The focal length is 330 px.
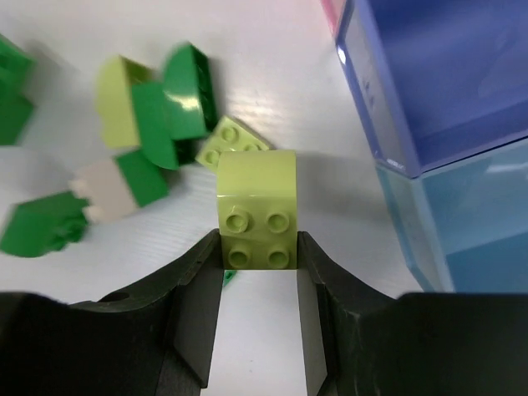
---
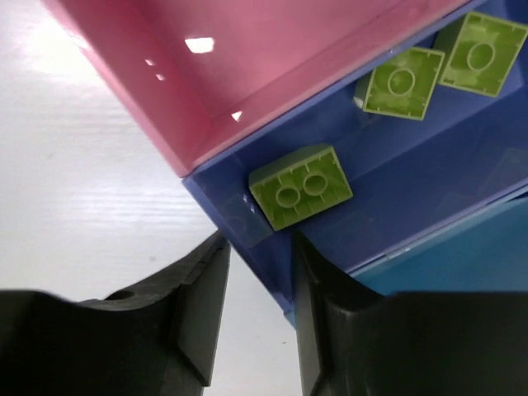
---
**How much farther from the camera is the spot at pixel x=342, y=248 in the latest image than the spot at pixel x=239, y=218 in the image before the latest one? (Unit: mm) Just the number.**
29

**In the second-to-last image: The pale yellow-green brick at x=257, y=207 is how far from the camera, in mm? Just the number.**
128

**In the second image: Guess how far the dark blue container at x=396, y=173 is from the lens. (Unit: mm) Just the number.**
177

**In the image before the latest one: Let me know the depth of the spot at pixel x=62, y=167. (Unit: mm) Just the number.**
223

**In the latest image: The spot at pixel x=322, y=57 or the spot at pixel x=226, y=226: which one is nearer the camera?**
spot at pixel x=226, y=226

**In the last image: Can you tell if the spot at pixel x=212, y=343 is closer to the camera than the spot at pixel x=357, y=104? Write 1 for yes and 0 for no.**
1

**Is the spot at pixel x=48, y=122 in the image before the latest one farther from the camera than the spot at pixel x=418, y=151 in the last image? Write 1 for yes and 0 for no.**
1

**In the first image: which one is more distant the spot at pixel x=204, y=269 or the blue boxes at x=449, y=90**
blue boxes at x=449, y=90

